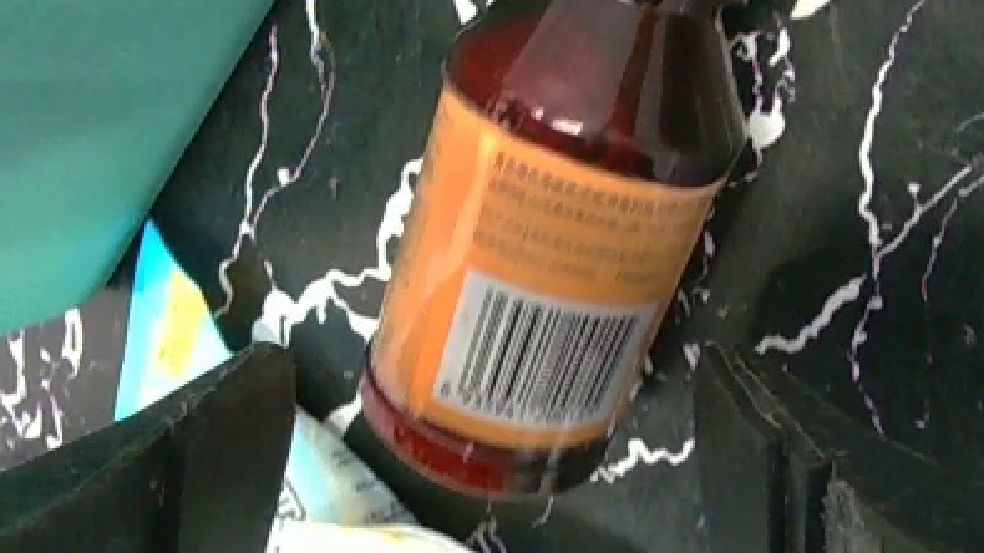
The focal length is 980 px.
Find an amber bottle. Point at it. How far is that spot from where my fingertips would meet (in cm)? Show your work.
Where the fingertips would meet: pixel (491, 361), depth ~ 14.9 cm
Amber bottle: pixel (569, 230), depth ~ 13.0 cm
Ahead = object depth - fingertip depth = 13.0 - 14.9 = -1.9 cm
Right of the fingertips ~ 1.1 cm
Down from the fingertips ~ -1.9 cm
Distance = sqrt(ahead**2 + right**2 + down**2) = sqrt((-1.9)**2 + 1.1**2 + (-1.9)**2) = 2.9 cm
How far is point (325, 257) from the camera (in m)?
0.22
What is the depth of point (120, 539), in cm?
8.4
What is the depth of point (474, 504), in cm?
21.0
